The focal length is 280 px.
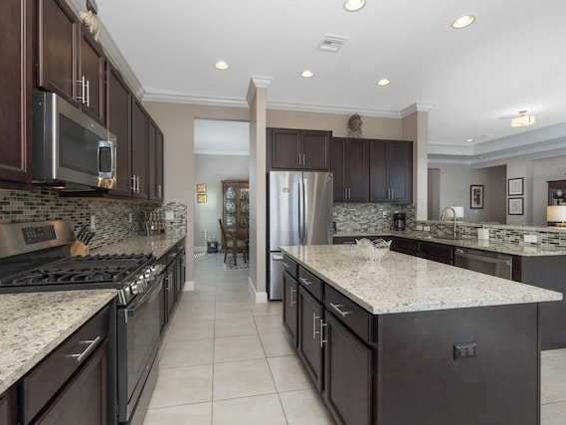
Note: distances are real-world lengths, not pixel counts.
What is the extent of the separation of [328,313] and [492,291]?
2.52 feet

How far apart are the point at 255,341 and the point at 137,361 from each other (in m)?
1.27

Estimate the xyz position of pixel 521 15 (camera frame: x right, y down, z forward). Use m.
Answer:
(2.00, -1.66, 2.46)

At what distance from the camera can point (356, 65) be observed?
3299 millimetres

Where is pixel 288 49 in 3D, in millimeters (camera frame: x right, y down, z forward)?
(56, -1695, 2935)

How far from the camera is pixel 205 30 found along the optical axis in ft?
8.52

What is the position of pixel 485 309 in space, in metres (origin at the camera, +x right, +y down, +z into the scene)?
(0.85, 0.41, 1.23)

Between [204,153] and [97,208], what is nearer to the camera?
[97,208]

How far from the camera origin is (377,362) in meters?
1.13

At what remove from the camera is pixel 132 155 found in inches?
101

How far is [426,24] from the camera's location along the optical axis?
8.41 feet

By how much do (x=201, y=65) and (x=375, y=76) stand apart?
213 centimetres

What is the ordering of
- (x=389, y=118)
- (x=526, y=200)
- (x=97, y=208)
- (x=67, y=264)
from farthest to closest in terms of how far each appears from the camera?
(x=526, y=200) → (x=389, y=118) → (x=97, y=208) → (x=67, y=264)

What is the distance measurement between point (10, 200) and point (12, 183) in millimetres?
622

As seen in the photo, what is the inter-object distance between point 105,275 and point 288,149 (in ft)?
9.94

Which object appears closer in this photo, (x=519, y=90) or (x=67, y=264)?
(x=67, y=264)

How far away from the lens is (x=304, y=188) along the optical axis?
149 inches

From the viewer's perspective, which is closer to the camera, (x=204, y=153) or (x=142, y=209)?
(x=142, y=209)

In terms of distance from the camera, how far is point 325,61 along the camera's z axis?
10.5 ft

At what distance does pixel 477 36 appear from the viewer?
9.06 feet

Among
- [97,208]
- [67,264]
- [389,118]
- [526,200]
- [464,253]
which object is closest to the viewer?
[67,264]

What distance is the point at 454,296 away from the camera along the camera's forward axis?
4.01ft

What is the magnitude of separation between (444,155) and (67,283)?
8.94m
